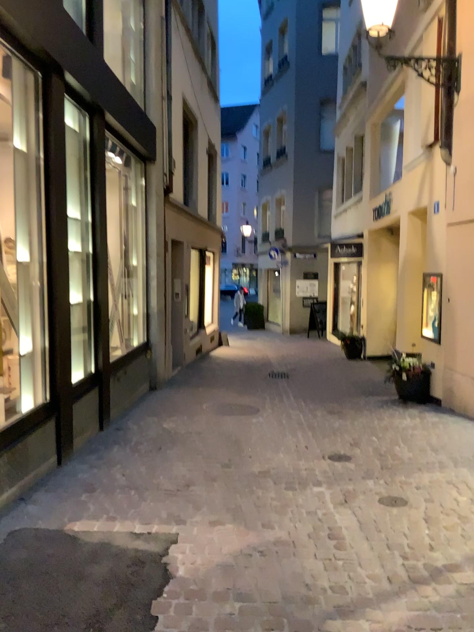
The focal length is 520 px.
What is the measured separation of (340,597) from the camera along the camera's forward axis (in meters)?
2.31

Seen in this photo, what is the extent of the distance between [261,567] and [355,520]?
0.83 m

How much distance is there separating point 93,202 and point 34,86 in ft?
4.54

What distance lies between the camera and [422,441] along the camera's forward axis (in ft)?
14.9

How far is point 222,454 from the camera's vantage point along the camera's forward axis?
4.36m

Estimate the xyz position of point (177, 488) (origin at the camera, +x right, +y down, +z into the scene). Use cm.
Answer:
(-40, 124, 360)

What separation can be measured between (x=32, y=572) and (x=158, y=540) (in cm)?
65

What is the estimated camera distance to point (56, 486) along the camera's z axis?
3.58 m

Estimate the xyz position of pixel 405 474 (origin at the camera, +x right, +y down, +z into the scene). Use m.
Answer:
(1.28, 1.25, 3.97)

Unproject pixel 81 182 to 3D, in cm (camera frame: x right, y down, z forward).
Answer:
(-139, -114, 471)

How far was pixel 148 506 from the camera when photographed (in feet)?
10.9

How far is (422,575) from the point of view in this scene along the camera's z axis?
256 centimetres

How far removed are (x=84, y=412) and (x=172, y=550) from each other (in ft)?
7.67

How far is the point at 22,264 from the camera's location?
12.7ft

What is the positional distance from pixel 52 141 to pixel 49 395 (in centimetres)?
192

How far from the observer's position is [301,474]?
3963 mm

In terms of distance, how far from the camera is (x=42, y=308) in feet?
12.9
